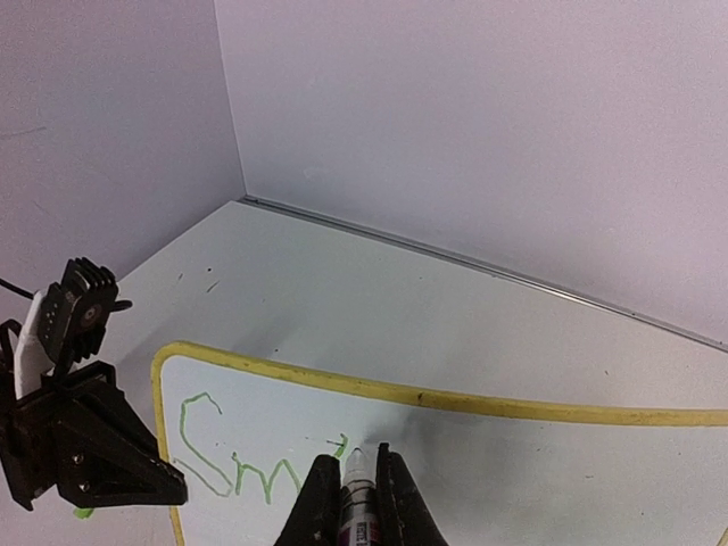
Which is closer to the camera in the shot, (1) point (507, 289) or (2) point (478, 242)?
(1) point (507, 289)

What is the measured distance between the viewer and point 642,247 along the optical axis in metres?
0.392

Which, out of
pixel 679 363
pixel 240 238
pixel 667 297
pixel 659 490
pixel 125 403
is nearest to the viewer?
pixel 659 490

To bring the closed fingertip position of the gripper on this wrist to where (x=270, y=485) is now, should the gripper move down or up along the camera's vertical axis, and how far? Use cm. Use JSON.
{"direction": "down", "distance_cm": 5.0}

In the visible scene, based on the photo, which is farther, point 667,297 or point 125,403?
point 667,297

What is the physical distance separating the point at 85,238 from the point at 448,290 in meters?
0.504

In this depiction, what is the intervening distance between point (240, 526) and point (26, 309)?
0.467 meters

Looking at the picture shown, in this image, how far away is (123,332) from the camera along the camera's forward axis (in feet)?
1.456

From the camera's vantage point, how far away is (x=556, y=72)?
1.119 ft

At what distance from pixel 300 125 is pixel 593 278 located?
476 mm

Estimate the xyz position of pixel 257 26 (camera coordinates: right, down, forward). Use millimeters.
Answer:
(-147, -369, 493)

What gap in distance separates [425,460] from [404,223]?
45.5cm

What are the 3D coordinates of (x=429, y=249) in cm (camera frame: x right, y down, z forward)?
(10.6, -3.5, 56.3)

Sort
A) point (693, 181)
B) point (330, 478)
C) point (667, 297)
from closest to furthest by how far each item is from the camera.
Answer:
1. point (330, 478)
2. point (693, 181)
3. point (667, 297)

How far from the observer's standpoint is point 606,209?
1.301 feet

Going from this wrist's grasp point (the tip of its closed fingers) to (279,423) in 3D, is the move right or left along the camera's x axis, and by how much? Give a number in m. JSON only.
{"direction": "left", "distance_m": 0.037}

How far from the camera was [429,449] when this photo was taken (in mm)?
148

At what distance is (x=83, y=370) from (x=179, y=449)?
0.324 ft

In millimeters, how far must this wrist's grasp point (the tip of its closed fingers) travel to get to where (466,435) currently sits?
67

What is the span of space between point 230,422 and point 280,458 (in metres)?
0.030

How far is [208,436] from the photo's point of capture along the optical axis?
0.175 metres

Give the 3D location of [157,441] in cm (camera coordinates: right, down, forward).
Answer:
(-11.0, 9.3, 18.5)

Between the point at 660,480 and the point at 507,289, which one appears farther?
the point at 507,289

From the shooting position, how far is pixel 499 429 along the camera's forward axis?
14.1cm

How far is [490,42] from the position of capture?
1.180 ft

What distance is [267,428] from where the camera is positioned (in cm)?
16.6

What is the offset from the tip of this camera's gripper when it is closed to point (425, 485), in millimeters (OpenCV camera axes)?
(27, 37, 53)
